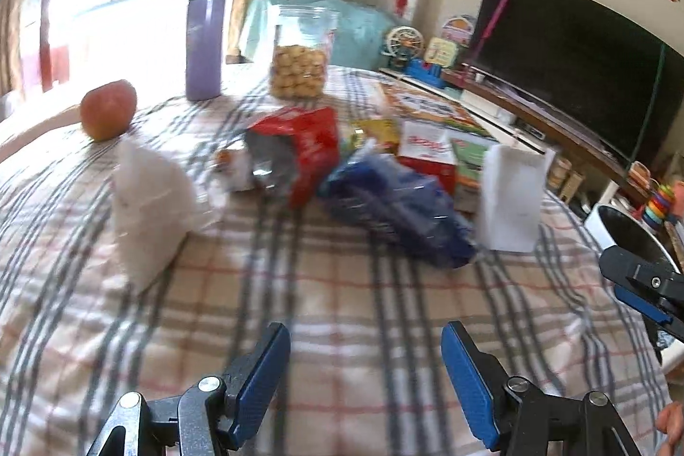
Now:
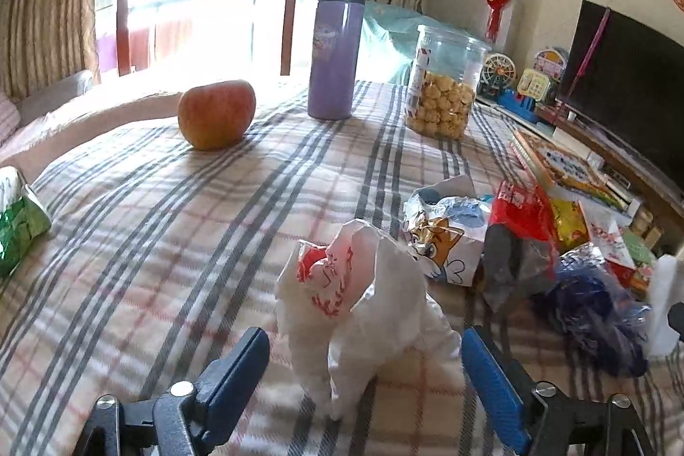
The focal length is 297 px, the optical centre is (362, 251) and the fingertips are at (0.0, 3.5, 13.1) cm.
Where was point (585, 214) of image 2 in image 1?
[408, 130]
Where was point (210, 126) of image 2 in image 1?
[101, 120]
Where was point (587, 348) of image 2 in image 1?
[384, 235]
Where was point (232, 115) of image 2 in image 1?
[117, 109]
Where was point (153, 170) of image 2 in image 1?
[61, 162]
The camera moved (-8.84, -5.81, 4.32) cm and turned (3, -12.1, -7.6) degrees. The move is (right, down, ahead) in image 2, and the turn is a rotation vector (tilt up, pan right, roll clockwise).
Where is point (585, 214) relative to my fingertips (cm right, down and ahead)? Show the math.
Same point in image 1: (408, 130)
Lens distortion: too large to triangulate
Depth ~ 20.7 cm
Right of the camera ~ 19.8 cm
Down from the camera ~ -3.3 cm
From the fingertips = (right, down, depth) - fingertips = (19.8, -3.3, 20.7) - (0.0, 3.5, 13.1) = (19.8, -6.8, 7.6) cm
Would the fingertips close on that exact spot? no
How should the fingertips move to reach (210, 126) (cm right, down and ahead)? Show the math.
Same point in image 1: (101, 120)
Lens distortion: too large to triangulate
Depth ~ 25.9 cm
Right of the camera ~ -15.9 cm
Down from the camera ~ -13.1 cm
From the fingertips = (right, down, depth) - fingertips = (-15.9, -13.1, 25.9) - (0.0, 3.5, 13.1) = (-15.9, -16.6, 12.8) cm
Would the fingertips close on that exact spot? no
